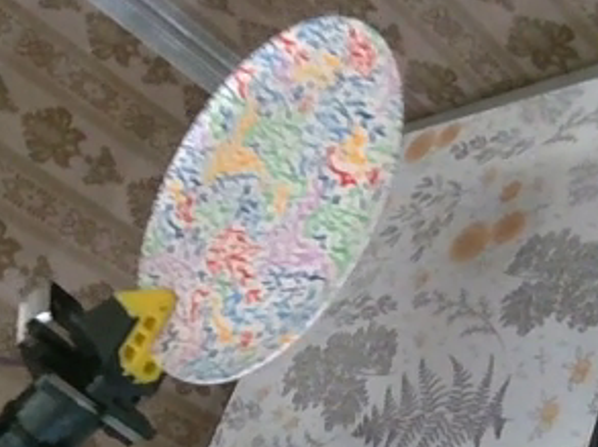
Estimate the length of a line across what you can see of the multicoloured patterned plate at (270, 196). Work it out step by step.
True span ≈ 24.9 cm
Opposite edges: (181, 378), (359, 23)
Apparent span = sqrt((359 - 181)^2 + (378 - 23)^2) = 397 px
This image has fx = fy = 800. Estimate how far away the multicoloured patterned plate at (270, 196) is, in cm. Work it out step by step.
Depth = focal length * true span / apparent span = 800 * 24.9 / 397 = 50.2 cm
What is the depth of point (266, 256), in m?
0.494
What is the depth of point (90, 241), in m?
0.872
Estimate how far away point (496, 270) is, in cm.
63.9
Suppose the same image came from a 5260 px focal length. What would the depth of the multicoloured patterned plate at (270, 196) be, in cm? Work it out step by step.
Depth = focal length * true span / apparent span = 5260 * 24.9 / 397 = 329.9 cm
